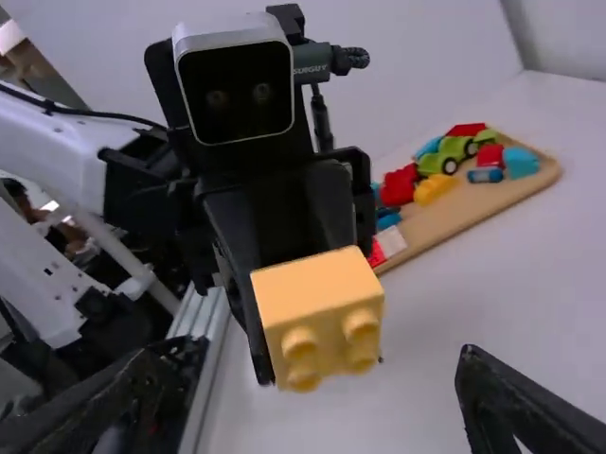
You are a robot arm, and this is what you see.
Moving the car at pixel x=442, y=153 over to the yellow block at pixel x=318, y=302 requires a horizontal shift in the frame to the left.
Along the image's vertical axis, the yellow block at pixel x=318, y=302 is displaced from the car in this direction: down.
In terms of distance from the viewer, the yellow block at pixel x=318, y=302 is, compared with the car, closer.
